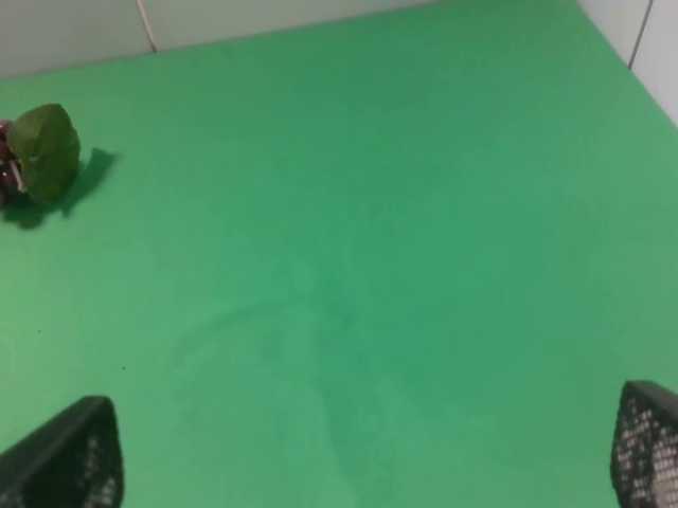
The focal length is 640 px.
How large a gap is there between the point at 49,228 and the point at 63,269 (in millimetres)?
48

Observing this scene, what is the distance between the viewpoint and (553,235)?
18.23 inches

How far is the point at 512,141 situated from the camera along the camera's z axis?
0.526 meters

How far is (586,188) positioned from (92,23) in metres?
0.464

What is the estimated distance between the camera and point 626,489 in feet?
0.358

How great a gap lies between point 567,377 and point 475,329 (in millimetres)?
62

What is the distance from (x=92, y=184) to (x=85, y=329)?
145mm

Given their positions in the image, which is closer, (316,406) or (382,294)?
(316,406)

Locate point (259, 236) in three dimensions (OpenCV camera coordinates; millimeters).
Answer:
(-62, -14, 485)

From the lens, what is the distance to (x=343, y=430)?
1.257 feet

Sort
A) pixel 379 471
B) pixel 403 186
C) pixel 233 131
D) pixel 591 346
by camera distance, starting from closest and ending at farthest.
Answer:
pixel 379 471, pixel 591 346, pixel 403 186, pixel 233 131

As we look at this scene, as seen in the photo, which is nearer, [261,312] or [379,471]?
[379,471]

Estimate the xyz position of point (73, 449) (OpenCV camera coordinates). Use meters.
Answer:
(-0.039, 0.028, 0.095)

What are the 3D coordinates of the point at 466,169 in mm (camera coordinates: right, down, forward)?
(99, -67, 511)

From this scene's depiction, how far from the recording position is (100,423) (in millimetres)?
102

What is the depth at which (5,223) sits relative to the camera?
0.514m

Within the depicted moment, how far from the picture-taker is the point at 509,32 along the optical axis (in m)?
0.618

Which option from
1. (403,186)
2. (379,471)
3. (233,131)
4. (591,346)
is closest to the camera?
(379,471)

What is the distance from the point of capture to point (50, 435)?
93 millimetres

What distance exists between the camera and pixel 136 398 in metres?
0.407

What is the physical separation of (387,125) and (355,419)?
26.9cm

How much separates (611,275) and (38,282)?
0.404 m
